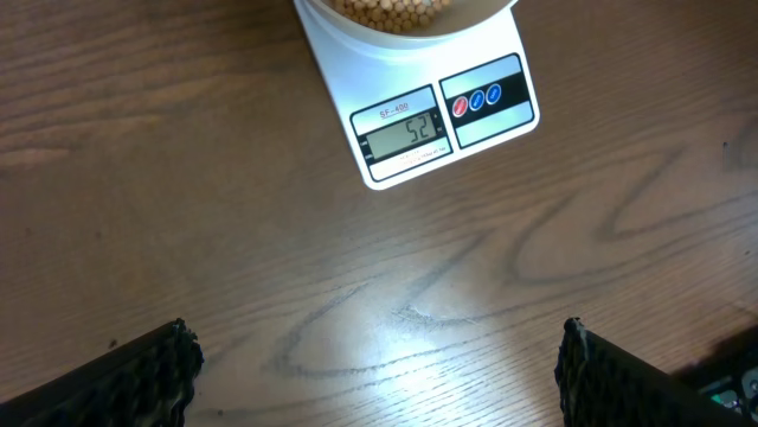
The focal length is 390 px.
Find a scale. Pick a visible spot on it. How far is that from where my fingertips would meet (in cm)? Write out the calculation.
Where the fingertips would meet: at (379, 349), depth ≈ 9.5 cm
Scale: at (435, 101), depth ≈ 29.1 cm
Ahead = object depth − fingertip depth = 29.1 − 9.5 = 19.6 cm
Right of the fingertips ≈ 4.0 cm
Down from the fingertips ≈ -11.8 cm
Total distance = √(ahead² + right² + down²) = √(19.6² + 4.0² + (-11.8)²) = 23.2 cm
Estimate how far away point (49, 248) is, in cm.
28.5
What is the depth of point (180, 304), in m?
0.300
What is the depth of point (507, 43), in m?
0.292
